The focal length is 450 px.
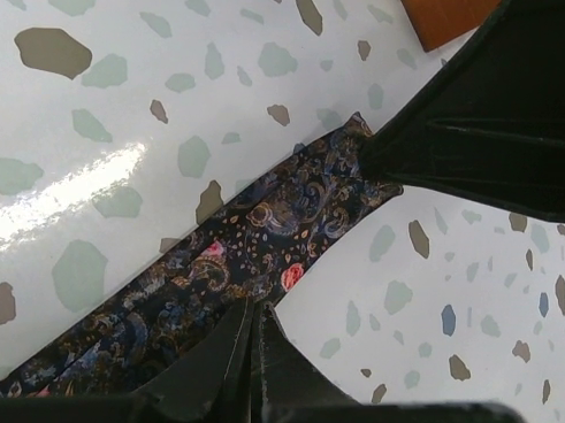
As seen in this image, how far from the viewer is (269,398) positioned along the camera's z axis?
0.234 feet

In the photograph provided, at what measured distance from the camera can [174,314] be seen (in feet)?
0.459

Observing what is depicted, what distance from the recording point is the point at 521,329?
26.8 centimetres

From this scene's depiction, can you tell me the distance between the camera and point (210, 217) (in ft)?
0.529

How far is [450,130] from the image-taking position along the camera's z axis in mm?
152

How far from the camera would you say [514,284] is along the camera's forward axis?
27.0cm

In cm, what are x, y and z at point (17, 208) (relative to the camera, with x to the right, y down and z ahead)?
(-7.6, -0.1, 12.7)

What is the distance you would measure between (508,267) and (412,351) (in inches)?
3.91

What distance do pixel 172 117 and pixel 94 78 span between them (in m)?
0.027

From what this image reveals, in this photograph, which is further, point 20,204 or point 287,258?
point 287,258

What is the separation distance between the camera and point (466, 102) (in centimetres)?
14.7

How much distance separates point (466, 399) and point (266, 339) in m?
0.174

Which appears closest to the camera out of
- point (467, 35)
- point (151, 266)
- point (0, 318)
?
point (0, 318)

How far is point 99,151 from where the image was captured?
0.143 meters

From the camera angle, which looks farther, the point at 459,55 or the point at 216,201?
the point at 216,201

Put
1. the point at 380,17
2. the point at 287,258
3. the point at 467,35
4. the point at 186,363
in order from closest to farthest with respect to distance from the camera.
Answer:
the point at 186,363
the point at 287,258
the point at 380,17
the point at 467,35

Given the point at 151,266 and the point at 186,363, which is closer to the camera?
the point at 186,363

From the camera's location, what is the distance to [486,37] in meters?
0.131

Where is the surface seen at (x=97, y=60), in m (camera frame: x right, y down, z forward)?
(-0.060, -0.049, 0.148)

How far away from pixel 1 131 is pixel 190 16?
80mm

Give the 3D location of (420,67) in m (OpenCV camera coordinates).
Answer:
(0.075, -0.078, 0.247)

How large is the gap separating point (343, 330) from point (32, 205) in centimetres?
12.6

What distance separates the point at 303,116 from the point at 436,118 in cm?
5.9
